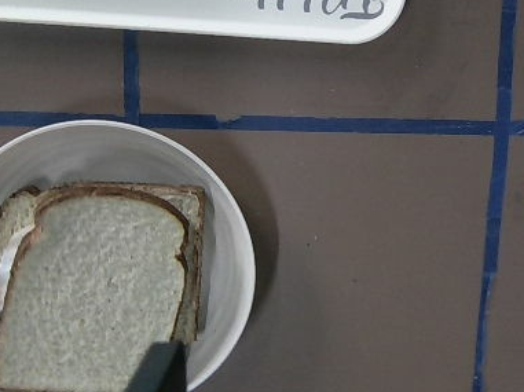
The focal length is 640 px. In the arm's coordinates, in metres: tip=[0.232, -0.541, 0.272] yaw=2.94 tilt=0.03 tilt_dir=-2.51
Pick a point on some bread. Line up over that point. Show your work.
Bread: at (98, 293)
Going straight down, the gripper lands at: (339, 173)
Gap right in the picture ≈ -0.154 m
Gap up in the picture ≈ -0.065 m
Picture right, in the arm's axes = (cos(yaw), sin(yaw)) = (cos(2.94), sin(2.94)) = (-0.980, 0.200)
Picture up, in the arm's axes = (-sin(yaw), cos(yaw)) = (-0.200, -0.980)
Move = gap right × picture right + gap up × picture up = -0.154 × (-0.980, 0.200) + (-0.065) × (-0.200, -0.980) = (0.164, 0.033) m
Target = tip + move = (0.232, -0.541) + (0.164, 0.033) = (0.396, -0.508) m
Distance to move = √(0.164² + 0.033²) = 0.167 m
Already lined up (within 0.02 m)? 0.167 ≥ 0.02, so no
